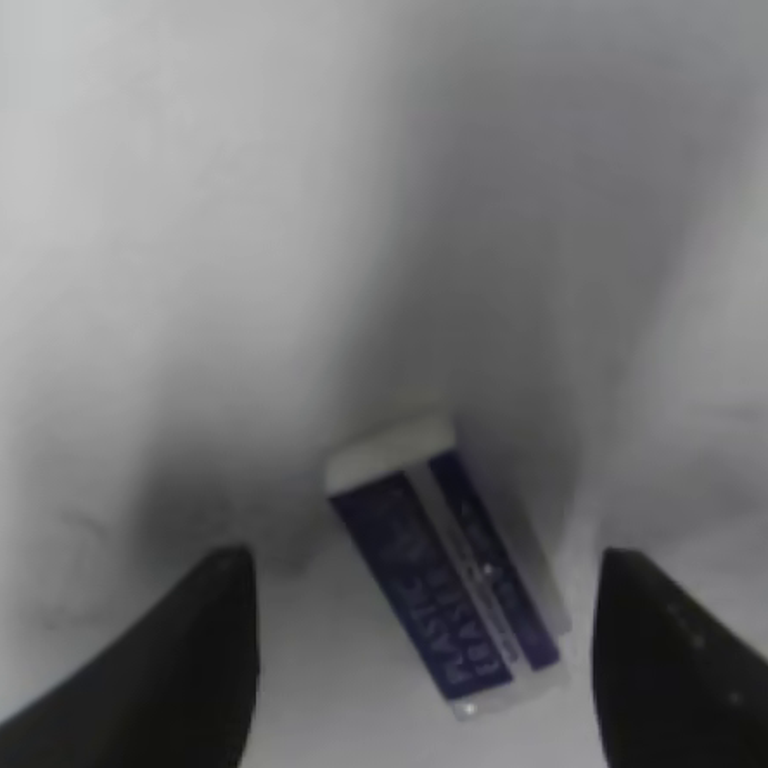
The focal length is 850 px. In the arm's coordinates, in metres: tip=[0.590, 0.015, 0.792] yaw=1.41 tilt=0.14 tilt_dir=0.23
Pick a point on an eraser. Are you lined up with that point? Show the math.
Eraser: pixel (450, 561)
Going straight down, the gripper lands at: (420, 584)
Offset right in the image ≈ 0.004 m
Offset up in the image ≈ 0.004 m
Image right, in the arm's axes = (cos(yaw), sin(yaw)) = (cos(1.41), sin(1.41)) = (0.160, 0.987)
Image up, in the arm's axes = (-sin(yaw), cos(yaw)) = (-0.987, 0.160)
Move = offset right * image right + offset up * image up = 0.004 * (0.160, 0.987) + 0.004 * (-0.987, 0.160) = (-0.003, 0.005) m
New position = tip + move = (0.590, 0.015) + (-0.003, 0.005) = (0.587, 0.020) m
Length of the move = sqrt((-0.003)^2 + 0.005^2) = 0.006 m
Lined up (within 0.02 m)? 0.006 < 0.02, so yes
